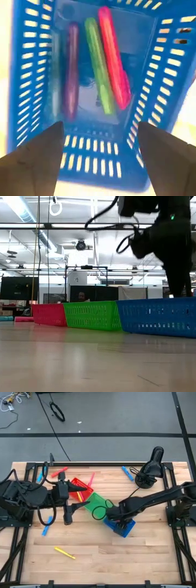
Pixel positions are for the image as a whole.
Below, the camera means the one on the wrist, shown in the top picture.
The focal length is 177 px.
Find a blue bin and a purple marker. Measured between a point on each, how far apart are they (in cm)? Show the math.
Blue bin: at (168, 65), depth ≈ 12.9 cm
Purple marker: at (70, 70), depth ≈ 16.0 cm
Difference across the image ≈ 7.4 cm
Depth difference = 16.0 − 12.9 = 3.1 cm
Straight-line distance = √(difference across the image² + depth difference²) = √(7.4² + 3.1²) = 8.0 cm
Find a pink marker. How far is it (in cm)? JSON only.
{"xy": [113, 60], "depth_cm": 15.3}
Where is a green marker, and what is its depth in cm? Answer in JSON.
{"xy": [97, 65], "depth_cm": 15.8}
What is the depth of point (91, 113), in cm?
17.9
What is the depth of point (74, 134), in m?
0.184
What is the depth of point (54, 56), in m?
0.159
